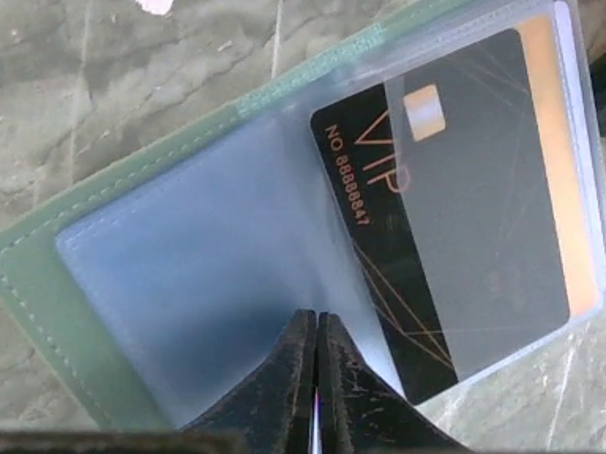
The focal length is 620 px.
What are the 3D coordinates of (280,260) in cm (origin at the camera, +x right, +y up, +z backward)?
(-0.5, -0.8, -14.2)

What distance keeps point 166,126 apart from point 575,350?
0.16 metres

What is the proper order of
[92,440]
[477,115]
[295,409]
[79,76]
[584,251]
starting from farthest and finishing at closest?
[584,251]
[477,115]
[79,76]
[295,409]
[92,440]

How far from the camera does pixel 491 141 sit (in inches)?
5.78

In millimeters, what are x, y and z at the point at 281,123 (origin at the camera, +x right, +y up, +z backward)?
(-4, 22, -135)

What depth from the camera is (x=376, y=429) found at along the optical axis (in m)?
0.08

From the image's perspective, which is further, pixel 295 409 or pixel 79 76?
pixel 79 76

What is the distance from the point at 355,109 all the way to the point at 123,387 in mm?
80

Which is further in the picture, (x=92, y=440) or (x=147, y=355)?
(x=147, y=355)

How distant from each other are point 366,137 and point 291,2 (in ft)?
0.11

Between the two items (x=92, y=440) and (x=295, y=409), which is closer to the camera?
(x=92, y=440)

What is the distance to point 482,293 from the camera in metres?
0.16

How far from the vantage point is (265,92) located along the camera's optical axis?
138mm

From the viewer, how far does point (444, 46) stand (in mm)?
137

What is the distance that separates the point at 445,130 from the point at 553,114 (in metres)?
0.03

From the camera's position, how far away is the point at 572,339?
21.2 centimetres

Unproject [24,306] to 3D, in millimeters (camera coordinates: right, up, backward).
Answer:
(-56, -16, -125)

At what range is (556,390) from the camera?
8.42 inches

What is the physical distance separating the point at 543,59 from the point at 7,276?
128 millimetres

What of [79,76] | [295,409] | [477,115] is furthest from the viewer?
[477,115]

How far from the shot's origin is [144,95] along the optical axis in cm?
12.8

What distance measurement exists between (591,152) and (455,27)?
5.3 centimetres

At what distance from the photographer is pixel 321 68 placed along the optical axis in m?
0.14
